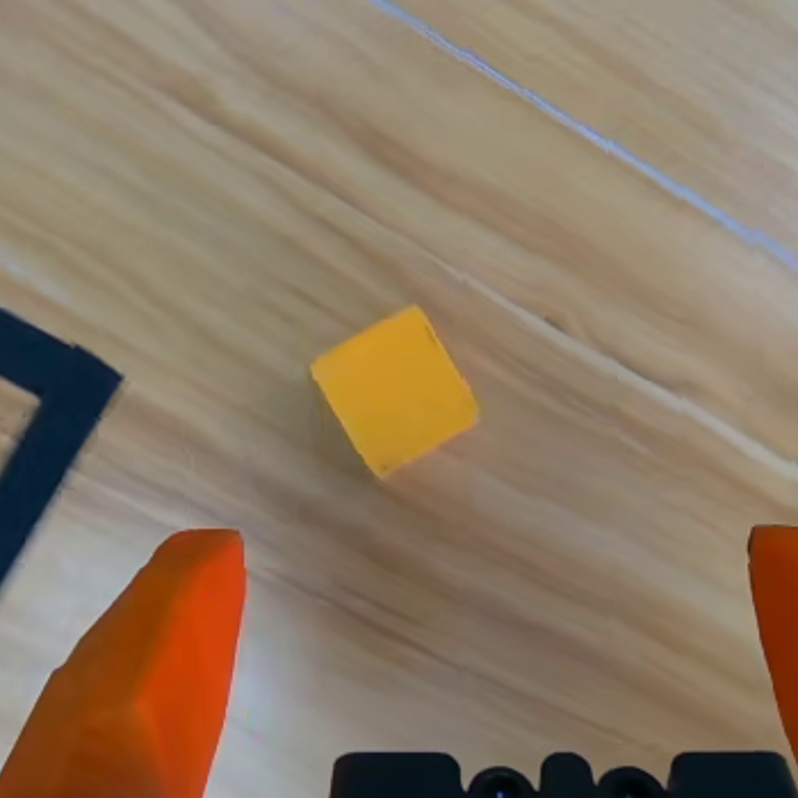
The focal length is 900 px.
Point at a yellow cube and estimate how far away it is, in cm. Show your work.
Position in the image: (400, 397)
Edges: (362, 333), (431, 449)
Size in pixels = sqrt((431 - 362)**2 + (449 - 333)**2) = 135 px
Real size ~ 4.0 cm
Depth = focal length * real size / size in pixels = 900 * 4.0 / 135 = 26.7 cm
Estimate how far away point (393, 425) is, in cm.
26.7
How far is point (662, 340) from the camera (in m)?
0.322
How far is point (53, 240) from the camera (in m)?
0.290
